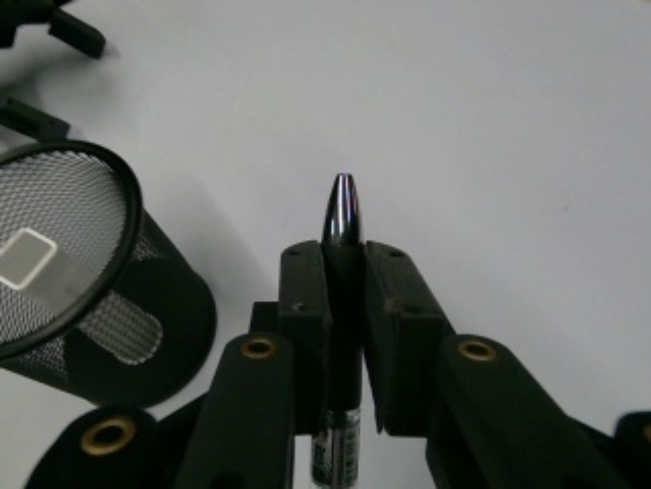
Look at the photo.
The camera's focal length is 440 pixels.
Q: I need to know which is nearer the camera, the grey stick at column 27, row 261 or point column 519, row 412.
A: point column 519, row 412
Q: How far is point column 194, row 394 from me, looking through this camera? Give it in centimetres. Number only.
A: 21.2
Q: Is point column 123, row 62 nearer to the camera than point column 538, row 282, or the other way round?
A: point column 538, row 282
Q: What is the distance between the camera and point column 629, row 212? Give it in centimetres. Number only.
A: 24.1
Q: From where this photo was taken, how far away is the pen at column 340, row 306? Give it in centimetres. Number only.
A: 9.9
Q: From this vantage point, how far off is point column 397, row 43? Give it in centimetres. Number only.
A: 32.6
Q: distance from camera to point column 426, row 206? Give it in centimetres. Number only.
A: 25.4
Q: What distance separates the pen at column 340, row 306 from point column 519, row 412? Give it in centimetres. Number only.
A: 4.7
